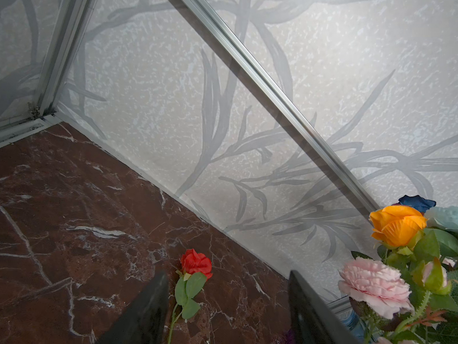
**Tell the distance of the fingers tips to the stem @ <420, 310>. Report lengths in centimeters. Leave out the unit.**
26.3

